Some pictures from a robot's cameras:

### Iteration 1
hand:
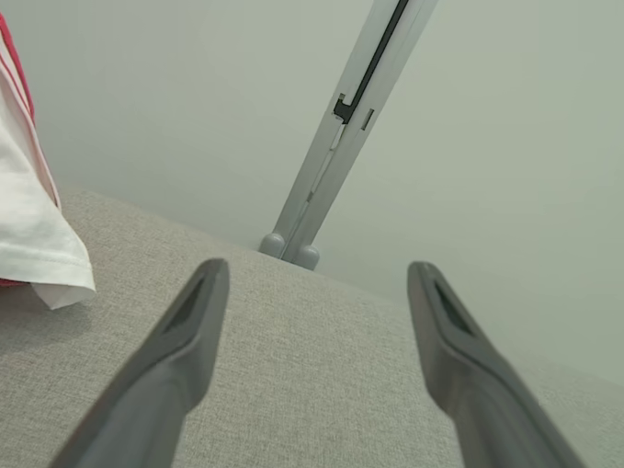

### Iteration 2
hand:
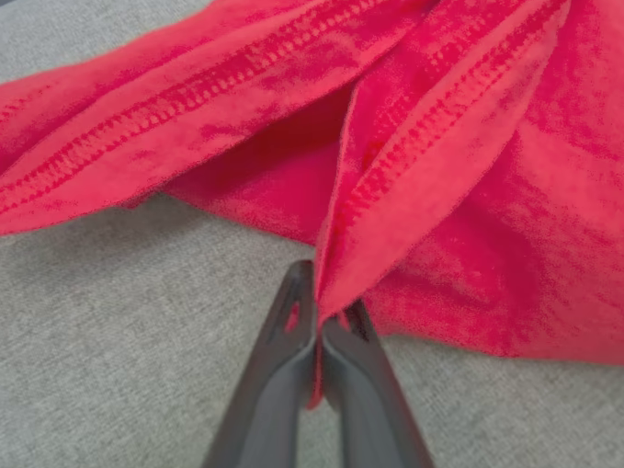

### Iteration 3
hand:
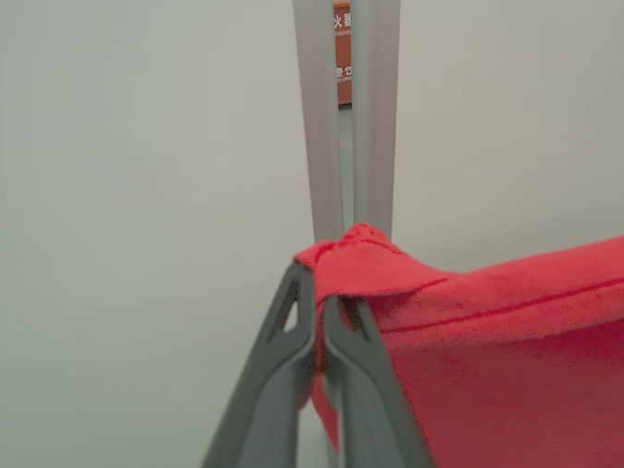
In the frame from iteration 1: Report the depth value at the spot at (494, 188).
roughly 79 cm
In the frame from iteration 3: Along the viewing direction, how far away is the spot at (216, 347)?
roughly 48 cm
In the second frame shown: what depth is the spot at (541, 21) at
roughly 11 cm
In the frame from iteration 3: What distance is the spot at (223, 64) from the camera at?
roughly 35 cm
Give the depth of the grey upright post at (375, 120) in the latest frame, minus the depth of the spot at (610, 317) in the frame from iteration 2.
29 cm
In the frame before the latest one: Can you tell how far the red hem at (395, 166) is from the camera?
roughly 10 cm
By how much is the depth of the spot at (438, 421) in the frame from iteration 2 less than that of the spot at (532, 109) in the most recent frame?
31 cm
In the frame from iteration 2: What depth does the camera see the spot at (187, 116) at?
roughly 11 cm
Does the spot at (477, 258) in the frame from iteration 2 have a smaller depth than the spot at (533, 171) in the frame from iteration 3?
yes
